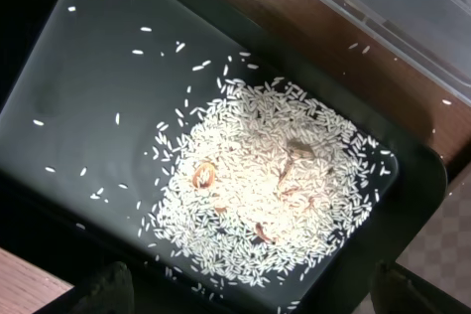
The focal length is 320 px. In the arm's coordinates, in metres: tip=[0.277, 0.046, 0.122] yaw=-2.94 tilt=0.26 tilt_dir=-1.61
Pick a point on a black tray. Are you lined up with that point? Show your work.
Black tray: at (82, 74)
Going straight down, the gripper lands at: (236, 177)
Gap right in the picture ≈ -0.098 m
Gap up in the picture ≈ 0.067 m
Picture right, in the arm's axes = (cos(yaw), sin(yaw)) = (cos(-2.94), sin(-2.94)) = (-0.980, -0.200)
Picture up, in the arm's axes = (-sin(yaw), cos(yaw)) = (0.200, -0.980)
Move = gap right * picture right + gap up * picture up = -0.098 * (-0.980, -0.200) + 0.067 * (0.200, -0.980) = (0.109, -0.046) m
New position = tip + move = (0.277, 0.046) + (0.109, -0.046) = (0.386, 0.000) m
Distance to move = sqrt(0.109^2 + (-0.046)^2) = 0.118 m
Lined up (within 0.02 m)? 0.118 >= 0.02, so no
